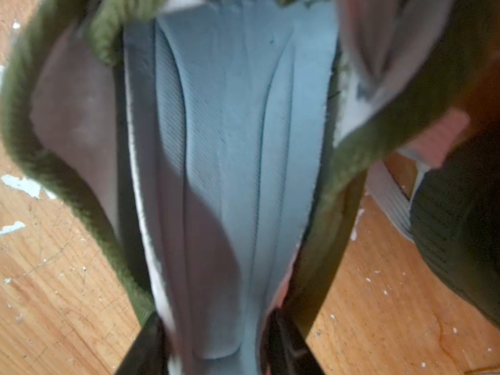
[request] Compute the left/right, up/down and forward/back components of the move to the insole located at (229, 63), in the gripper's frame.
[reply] Right by 0.2 centimeters; up by 7.3 centimeters; forward by 1.1 centimeters
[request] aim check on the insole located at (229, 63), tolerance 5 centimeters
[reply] Nope
